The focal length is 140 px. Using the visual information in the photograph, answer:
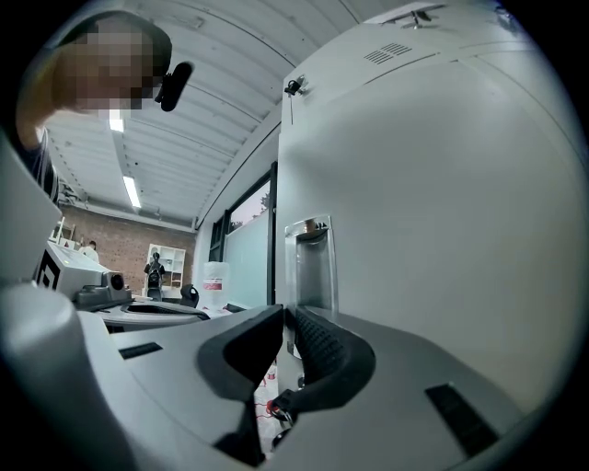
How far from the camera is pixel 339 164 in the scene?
0.406 ft

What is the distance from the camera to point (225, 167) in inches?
79.40

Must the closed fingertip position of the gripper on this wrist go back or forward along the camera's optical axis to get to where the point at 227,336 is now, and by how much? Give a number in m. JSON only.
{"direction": "back", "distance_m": 0.049}

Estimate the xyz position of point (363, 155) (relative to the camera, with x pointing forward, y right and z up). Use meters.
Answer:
(0.110, 0.066, 0.076)

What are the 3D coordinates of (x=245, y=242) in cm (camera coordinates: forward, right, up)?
(192.4, -67.1, -8.1)

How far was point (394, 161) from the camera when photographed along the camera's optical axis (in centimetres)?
9.5

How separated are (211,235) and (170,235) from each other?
125.4cm

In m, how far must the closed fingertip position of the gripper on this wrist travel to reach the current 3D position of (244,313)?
0.032

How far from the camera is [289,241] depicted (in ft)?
0.399

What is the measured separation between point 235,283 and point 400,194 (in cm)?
221.5

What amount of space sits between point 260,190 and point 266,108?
1069 mm

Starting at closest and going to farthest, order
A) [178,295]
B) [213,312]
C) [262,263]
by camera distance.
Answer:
[213,312] → [262,263] → [178,295]

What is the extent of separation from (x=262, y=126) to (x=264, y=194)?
85.4 cm

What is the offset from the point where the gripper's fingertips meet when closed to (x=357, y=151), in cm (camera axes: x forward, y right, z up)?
(0.7, 6.9, 13.5)

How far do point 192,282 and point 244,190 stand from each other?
283.4 cm

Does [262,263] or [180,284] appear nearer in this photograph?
[262,263]

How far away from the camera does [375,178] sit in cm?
10.3

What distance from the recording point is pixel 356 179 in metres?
0.112

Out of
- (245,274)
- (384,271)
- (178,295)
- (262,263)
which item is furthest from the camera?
(178,295)

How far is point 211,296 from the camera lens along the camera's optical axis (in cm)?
113.0

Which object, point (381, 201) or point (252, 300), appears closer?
point (381, 201)

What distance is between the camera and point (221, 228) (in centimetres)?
299.3

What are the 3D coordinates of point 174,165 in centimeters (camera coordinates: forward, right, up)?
(172.6, -193.9, 118.1)

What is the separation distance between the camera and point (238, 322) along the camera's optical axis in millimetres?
76

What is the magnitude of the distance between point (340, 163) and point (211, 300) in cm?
144.8

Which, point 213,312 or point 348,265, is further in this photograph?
point 213,312

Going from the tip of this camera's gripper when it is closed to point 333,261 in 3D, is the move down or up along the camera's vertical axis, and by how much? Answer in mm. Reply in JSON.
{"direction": "up", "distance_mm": 33}
